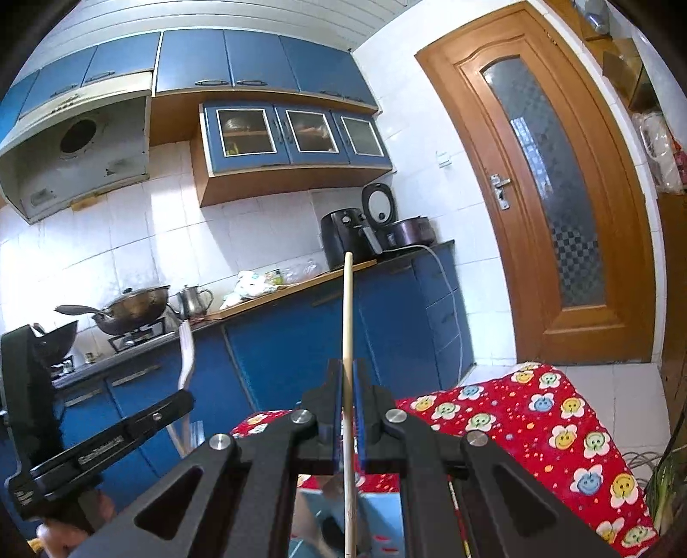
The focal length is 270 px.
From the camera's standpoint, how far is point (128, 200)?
35.21 inches

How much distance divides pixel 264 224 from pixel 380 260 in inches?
24.34

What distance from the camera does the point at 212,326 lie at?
0.636 metres

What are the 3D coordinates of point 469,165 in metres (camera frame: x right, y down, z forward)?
(0.650, -0.601, 1.178)

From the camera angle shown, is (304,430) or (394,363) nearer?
(304,430)

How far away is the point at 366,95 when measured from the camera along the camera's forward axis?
1401 millimetres

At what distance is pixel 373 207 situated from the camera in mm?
1493

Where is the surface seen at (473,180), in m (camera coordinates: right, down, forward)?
(0.671, -0.521, 1.189)

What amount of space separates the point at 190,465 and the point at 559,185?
137.9 centimetres

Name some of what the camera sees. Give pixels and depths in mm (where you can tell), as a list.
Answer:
- red smiley-flower cloth [538, 413]: 222 mm
- fork [185, 352]

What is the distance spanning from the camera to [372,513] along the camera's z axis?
0.365ft

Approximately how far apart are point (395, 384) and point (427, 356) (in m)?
0.244

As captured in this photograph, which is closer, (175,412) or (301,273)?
(175,412)

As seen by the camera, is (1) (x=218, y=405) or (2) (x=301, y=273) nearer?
(1) (x=218, y=405)

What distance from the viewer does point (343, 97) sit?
4.154ft

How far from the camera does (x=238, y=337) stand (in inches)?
26.58

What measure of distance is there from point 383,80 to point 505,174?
3.274 ft

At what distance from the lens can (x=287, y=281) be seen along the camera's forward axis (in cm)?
109.3
